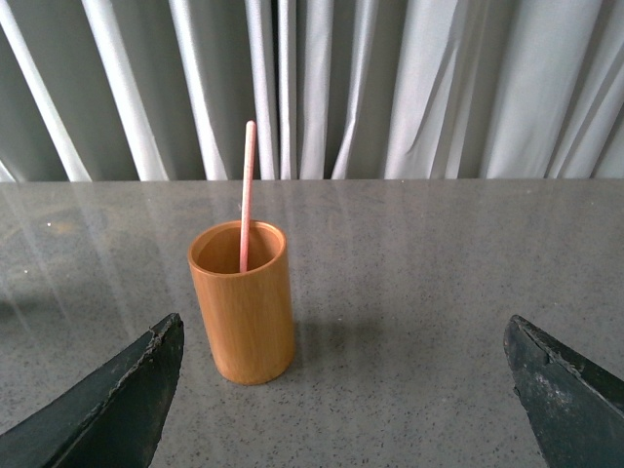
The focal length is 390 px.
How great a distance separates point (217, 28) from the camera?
0.60 m

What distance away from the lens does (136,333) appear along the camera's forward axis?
16.18 inches

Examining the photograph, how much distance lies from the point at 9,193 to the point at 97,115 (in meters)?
0.21

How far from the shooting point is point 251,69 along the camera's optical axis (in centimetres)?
63.5

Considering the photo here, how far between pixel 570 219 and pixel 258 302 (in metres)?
0.52

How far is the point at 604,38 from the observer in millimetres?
555

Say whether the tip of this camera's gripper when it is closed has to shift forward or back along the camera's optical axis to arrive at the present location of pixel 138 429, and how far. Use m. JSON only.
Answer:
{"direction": "back", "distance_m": 0.022}

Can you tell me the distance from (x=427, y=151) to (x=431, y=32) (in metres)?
0.19

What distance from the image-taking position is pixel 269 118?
0.65m

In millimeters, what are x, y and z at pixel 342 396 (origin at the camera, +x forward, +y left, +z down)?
(344, -27, 141)

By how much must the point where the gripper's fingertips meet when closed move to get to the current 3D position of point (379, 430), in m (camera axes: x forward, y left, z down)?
(0.217, -0.048, 0.136)

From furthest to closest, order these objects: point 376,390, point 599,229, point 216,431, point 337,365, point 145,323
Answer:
point 599,229
point 145,323
point 337,365
point 376,390
point 216,431

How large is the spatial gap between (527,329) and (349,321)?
0.34 metres

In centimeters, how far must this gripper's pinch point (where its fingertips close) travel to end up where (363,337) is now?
31.4

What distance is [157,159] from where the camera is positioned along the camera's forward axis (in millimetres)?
696

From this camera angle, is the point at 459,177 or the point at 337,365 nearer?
the point at 337,365

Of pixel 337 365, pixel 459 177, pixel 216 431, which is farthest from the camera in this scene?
pixel 459 177

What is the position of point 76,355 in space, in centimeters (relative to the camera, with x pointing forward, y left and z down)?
(38.7, 23.7, 11.8)

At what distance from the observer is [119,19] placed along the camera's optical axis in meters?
0.57

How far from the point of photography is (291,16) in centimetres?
55.3

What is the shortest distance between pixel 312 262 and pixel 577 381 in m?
0.44

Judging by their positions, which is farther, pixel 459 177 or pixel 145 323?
pixel 459 177

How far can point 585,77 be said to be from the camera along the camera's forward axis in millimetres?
586

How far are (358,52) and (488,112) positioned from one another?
0.25 metres

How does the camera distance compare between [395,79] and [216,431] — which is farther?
[395,79]

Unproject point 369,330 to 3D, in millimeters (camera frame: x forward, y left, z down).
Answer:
(409, -60, 97)

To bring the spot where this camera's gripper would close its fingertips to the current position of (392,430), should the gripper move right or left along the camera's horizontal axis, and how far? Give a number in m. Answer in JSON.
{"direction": "right", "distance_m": 0.058}
